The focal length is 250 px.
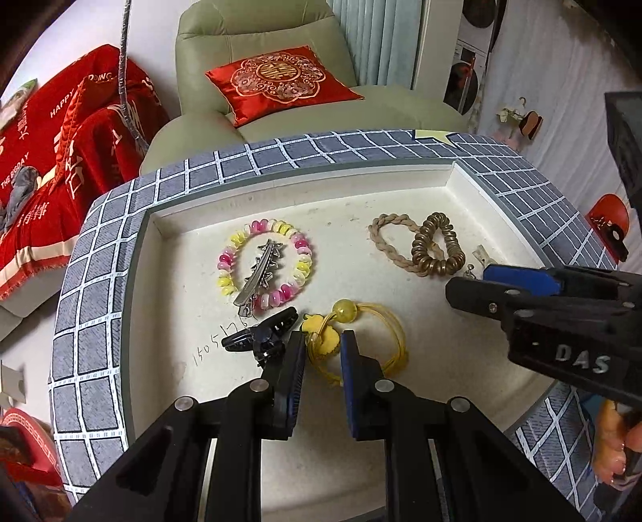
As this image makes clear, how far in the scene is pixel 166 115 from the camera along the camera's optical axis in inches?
36.05

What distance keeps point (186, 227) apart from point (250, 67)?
2.527 ft

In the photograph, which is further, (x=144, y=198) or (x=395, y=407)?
(x=144, y=198)

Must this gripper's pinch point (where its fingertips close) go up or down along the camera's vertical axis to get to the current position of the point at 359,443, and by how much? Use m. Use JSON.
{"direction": "down", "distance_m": 0.050}

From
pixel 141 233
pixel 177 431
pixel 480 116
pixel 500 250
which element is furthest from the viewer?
pixel 480 116

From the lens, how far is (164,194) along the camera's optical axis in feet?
0.720

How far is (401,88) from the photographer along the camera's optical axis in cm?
73.2

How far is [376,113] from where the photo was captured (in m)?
0.581

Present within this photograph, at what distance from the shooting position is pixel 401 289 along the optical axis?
6.08 inches

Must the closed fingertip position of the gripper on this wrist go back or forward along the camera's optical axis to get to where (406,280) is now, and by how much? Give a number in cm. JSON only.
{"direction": "forward", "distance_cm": 2.8}

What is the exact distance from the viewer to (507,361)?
12.6 centimetres

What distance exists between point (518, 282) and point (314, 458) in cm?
15.8

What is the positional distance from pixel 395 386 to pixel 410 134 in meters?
0.362

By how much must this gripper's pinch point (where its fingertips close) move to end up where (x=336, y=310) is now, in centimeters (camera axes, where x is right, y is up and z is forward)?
(0.7, 1.5, 0.7)

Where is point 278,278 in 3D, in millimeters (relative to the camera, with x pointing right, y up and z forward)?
(-29, -3, 154)

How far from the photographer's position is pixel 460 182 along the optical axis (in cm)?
21.1

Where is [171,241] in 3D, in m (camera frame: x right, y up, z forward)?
(-0.123, 0.027, 0.171)

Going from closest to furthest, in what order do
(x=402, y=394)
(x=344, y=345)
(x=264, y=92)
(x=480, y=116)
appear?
(x=402, y=394)
(x=344, y=345)
(x=264, y=92)
(x=480, y=116)

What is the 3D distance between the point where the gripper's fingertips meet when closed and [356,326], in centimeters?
2.1

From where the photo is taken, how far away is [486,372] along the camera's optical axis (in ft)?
0.402

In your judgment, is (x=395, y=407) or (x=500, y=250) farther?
(x=500, y=250)

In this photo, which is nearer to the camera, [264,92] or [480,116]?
[264,92]

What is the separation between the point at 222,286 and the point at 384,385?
11.6cm

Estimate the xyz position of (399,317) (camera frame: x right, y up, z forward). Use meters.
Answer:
(0.046, -0.026, 0.143)

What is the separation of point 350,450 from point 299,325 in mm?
75

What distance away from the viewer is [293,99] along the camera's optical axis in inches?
23.03

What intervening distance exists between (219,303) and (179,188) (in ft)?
0.549
